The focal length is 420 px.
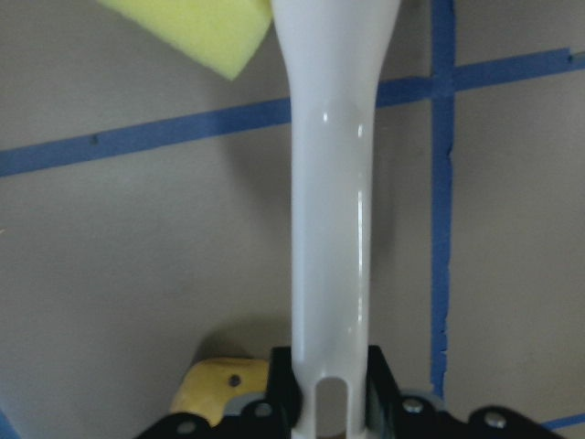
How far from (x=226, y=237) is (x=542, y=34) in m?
0.155

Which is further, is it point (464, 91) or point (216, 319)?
point (216, 319)

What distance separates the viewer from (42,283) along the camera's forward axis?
0.188m

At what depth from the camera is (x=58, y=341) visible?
203 millimetres

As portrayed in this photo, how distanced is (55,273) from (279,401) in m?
0.125

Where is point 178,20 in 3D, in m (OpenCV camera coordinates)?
(-0.042, -0.069, 0.148)

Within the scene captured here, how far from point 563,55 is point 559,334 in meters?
0.161

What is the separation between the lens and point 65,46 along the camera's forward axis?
0.483 ft

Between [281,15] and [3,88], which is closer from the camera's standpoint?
[281,15]

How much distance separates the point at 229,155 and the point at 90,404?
6.24 inches

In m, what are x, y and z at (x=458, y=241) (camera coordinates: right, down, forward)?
(0.079, 0.012, 0.207)

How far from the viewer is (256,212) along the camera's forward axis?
186 mm

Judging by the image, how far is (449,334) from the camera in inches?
9.25

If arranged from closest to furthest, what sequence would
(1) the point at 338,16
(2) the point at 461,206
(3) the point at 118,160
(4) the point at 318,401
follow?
(1) the point at 338,16 < (4) the point at 318,401 < (3) the point at 118,160 < (2) the point at 461,206

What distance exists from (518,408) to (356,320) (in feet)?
0.689

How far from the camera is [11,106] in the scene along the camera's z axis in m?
0.153

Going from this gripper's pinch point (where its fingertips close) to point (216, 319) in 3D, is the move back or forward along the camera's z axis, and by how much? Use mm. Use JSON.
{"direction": "forward", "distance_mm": 49}

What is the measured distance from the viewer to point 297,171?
128mm

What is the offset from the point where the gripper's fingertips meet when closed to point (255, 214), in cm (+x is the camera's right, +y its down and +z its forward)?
(-2.9, -6.1, 2.6)

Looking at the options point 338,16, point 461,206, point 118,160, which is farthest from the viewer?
point 461,206

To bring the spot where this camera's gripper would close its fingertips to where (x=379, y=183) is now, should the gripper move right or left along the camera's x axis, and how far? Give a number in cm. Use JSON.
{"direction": "right", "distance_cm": 2.5}

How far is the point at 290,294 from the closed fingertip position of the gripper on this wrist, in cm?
5.5

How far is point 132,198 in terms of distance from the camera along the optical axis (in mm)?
175

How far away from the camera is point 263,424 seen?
4.19 inches

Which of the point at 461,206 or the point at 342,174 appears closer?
the point at 342,174

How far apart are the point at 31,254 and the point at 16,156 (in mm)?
44

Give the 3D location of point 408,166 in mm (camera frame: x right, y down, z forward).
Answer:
(48, -22, 186)
